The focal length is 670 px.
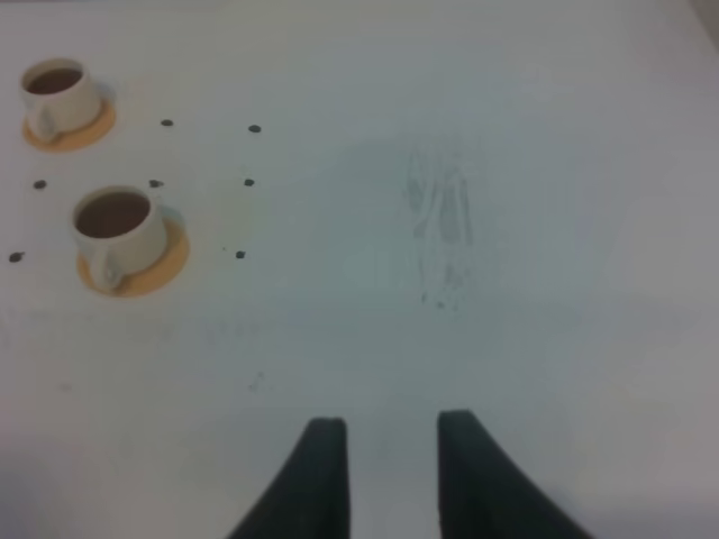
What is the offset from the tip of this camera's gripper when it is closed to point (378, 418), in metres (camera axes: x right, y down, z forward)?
(0.007, 0.051, 0.266)

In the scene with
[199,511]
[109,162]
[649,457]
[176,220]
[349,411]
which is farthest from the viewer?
[109,162]

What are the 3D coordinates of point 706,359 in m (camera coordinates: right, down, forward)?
(0.206, 0.051, 0.404)

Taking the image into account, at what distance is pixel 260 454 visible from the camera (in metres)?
0.374

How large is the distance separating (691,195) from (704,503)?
447 millimetres

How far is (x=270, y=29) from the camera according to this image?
64.7 centimetres

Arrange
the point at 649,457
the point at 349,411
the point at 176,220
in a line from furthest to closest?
1. the point at 176,220
2. the point at 349,411
3. the point at 649,457

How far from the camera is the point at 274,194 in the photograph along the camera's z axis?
505mm

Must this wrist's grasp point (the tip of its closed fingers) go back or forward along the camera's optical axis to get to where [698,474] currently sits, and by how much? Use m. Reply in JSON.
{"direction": "back", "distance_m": 0.023}

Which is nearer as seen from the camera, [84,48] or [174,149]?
[174,149]

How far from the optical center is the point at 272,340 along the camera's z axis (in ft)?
1.383

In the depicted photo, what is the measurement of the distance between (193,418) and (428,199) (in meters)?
0.227

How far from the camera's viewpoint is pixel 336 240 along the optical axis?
1.554 feet

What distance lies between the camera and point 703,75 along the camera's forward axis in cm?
57.9

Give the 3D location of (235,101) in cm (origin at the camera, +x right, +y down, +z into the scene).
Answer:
(-10.4, -14.7, 57.7)

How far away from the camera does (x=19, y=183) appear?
1.705 ft

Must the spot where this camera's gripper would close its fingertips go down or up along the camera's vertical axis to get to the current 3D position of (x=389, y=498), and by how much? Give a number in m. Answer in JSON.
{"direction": "down", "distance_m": 0.087}

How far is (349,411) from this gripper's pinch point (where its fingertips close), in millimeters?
274

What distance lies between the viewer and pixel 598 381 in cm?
39.7

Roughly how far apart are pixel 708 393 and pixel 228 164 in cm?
36.4

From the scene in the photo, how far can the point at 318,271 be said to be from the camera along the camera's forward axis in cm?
45.6

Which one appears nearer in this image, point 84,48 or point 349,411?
point 349,411

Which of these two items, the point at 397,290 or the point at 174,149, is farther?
the point at 174,149

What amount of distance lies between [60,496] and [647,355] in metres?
0.381

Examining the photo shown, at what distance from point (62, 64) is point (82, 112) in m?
0.045

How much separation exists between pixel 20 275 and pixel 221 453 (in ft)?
0.656

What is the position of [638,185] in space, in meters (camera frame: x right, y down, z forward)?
(0.205, -0.065, 0.498)
